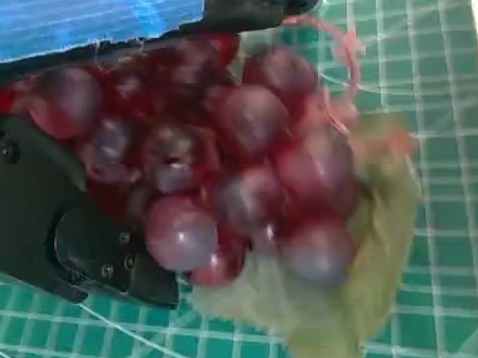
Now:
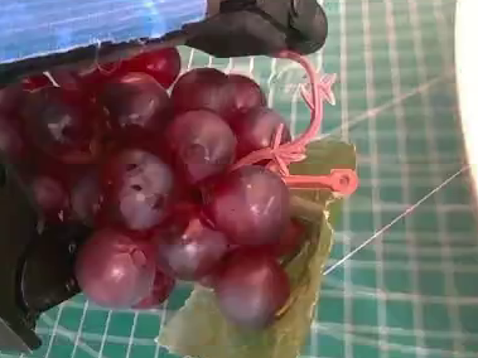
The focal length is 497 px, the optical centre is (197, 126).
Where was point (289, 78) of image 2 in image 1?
hidden
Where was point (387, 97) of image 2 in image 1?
[399, 18]
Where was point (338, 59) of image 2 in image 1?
out of view
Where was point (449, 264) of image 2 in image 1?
[469, 193]
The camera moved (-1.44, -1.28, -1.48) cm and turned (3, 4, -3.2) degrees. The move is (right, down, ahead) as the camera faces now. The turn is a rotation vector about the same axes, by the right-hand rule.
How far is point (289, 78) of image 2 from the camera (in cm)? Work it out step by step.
In image 1: hidden, so can't triangulate
Depth: about 20.7 cm
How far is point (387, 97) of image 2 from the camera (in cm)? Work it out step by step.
In image 1: (399, 18)
Lens distortion: small
Corrected for the turn = (399, 18) rotated by (-3, -4, 3.2) degrees = (363, 57)
Shift in y = 57 - 97 = -40 px
Pixels from centre = 57 - 126 = -69 px
Depth = (focal length * move down - pixels from centre * move ahead) / shift = (497 * (-1.28) - (-69) * (-1.48)) / (-40) = (-636.16 - 102.12) / (-40) = -738.28 / (-40) = 18.5 cm
